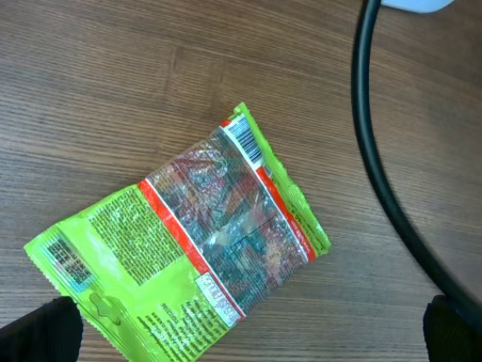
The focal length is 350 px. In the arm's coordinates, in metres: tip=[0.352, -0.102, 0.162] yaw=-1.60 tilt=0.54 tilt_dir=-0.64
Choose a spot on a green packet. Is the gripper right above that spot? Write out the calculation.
Green packet: at (176, 252)
Going straight down, the gripper lands at: (179, 236)
Error right in the picture ~ -0.003 m
Error up in the picture ~ -0.011 m
Picture right, in the arm's axes = (cos(yaw), sin(yaw)) = (cos(-1.60), sin(-1.60)) = (-0.029, -1.000)
Picture up, in the arm's axes = (-sin(yaw), cos(yaw)) = (1.000, -0.029)
Move = error right * picture right + error up * picture up = -0.003 * (-0.029, -1.000) + (-0.011) * (1.000, -0.029) = (-0.011, 0.003) m
New position = tip + move = (0.352, -0.102) + (-0.011, 0.003) = (0.341, -0.099) m
Distance to move = sqrt((-0.011)**2 + 0.003**2) = 0.011 m
Lined up (within 0.02 m)? 0.011 < 0.02, so yes
